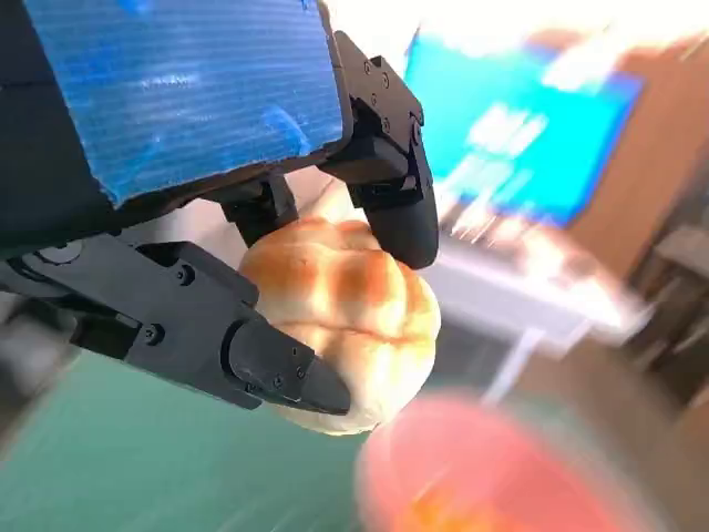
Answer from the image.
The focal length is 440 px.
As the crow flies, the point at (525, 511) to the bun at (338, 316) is 0.31 meters.
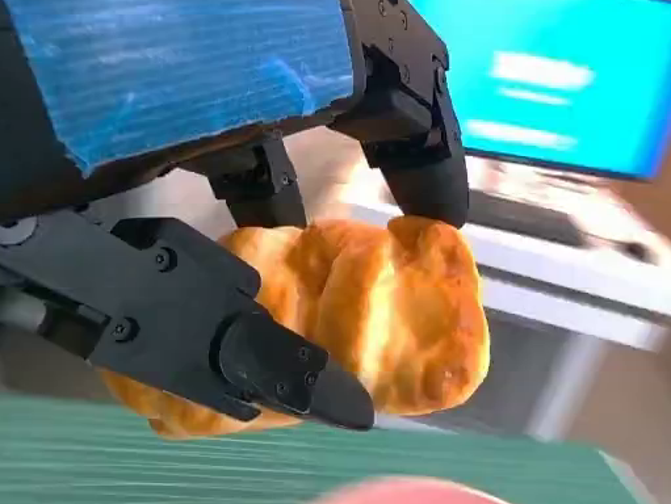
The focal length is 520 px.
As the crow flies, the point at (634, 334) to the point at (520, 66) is 0.55 meters.
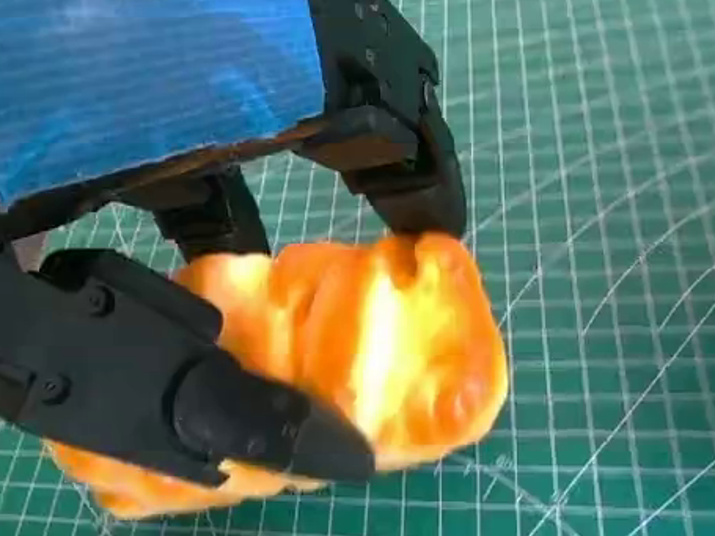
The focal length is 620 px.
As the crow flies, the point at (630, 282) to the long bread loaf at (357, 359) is 0.10 meters.
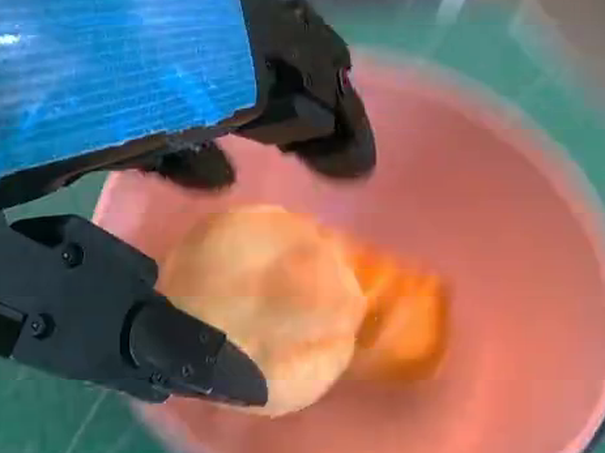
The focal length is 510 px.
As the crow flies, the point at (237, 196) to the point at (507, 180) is 0.13 meters.
